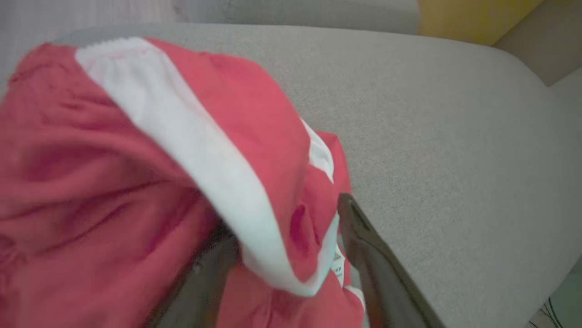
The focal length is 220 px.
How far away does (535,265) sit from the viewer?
321mm

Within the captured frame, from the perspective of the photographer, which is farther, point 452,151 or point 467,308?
point 452,151

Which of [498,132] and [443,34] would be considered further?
[443,34]

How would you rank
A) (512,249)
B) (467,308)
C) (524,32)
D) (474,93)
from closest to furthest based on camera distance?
(467,308) → (512,249) → (474,93) → (524,32)

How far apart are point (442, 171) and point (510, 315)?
0.637ft

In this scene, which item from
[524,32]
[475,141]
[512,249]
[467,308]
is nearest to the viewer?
[467,308]

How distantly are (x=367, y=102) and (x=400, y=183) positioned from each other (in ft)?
0.427

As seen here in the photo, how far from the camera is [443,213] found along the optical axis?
0.295 meters

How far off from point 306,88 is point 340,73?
7.9 cm

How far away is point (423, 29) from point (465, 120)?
0.375 metres

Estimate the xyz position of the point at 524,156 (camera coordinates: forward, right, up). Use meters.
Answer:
(0.432, 0.459, 0.017)

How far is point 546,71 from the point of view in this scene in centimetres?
60.6

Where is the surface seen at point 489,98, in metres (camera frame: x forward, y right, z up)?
(0.478, 0.428, 0.144)

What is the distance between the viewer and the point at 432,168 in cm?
32.4

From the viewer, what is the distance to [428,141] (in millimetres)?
348

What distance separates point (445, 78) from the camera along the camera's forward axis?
44.7 centimetres

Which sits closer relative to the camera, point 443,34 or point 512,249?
point 512,249

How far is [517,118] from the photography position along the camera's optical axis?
0.482 metres

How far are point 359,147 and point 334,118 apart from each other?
0.051m

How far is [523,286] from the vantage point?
0.970 feet

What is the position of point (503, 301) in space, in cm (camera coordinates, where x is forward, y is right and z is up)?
(27.3, 26.6, -17.0)

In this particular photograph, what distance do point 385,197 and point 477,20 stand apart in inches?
26.49

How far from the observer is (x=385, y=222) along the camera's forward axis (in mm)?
256
